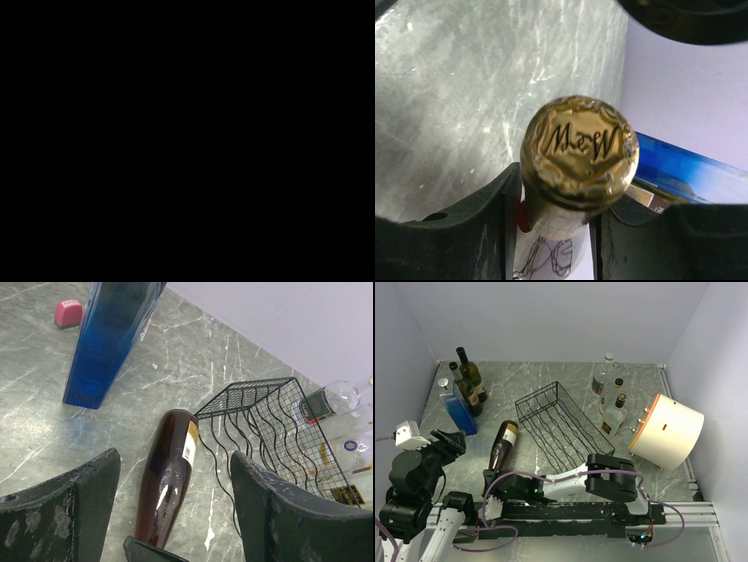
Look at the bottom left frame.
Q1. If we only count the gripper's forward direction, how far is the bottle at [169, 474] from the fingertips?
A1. 3.5 in

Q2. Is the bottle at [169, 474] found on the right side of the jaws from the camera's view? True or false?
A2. false

